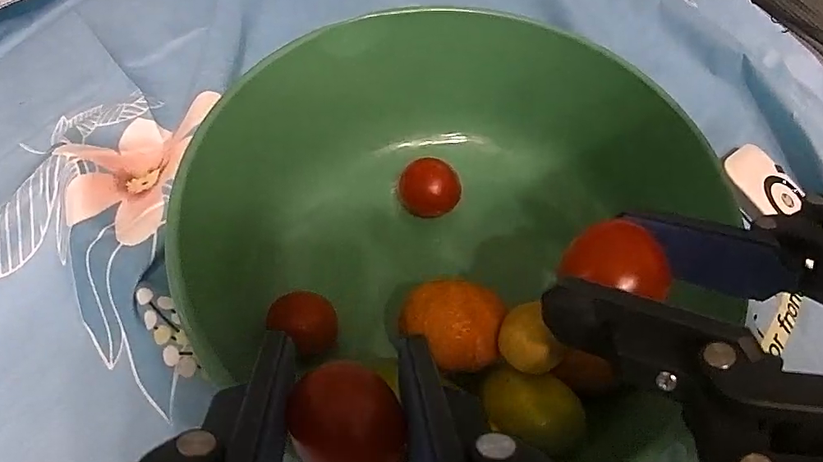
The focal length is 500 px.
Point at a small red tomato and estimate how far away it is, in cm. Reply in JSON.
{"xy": [429, 188], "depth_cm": 23.0}
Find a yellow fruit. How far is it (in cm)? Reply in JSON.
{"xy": [528, 337], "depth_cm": 15.8}
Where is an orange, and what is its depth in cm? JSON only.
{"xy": [452, 325], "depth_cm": 17.1}
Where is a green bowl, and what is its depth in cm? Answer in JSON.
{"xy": [269, 147], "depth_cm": 21.1}
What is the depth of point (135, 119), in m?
0.282
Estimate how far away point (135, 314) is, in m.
0.198
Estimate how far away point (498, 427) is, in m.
0.160
